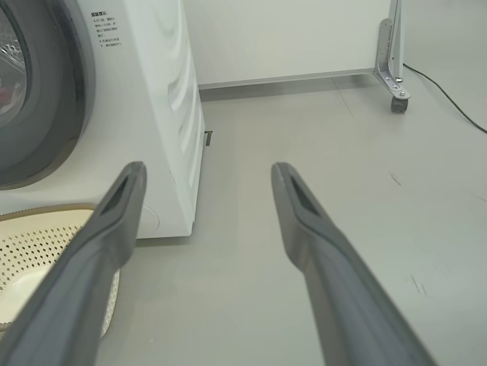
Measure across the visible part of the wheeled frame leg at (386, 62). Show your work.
True size ≈ 26.2 cm
Edges: (379, 29), (398, 112)
Apparent size = √((398 - 379)² + (112 - 29)²) = 85 px
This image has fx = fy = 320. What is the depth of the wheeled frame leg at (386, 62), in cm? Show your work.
Distance = focal length · true size / apparent size = 320 · 26.2 / 85 = 98.6 cm
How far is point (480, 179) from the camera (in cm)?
67.9
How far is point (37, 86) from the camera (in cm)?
45.5
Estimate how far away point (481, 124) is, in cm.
82.7
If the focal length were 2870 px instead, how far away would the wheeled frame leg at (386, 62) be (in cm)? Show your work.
Distance = focal length · true size / apparent size = 2870 · 26.2 / 85 = 884.6 cm
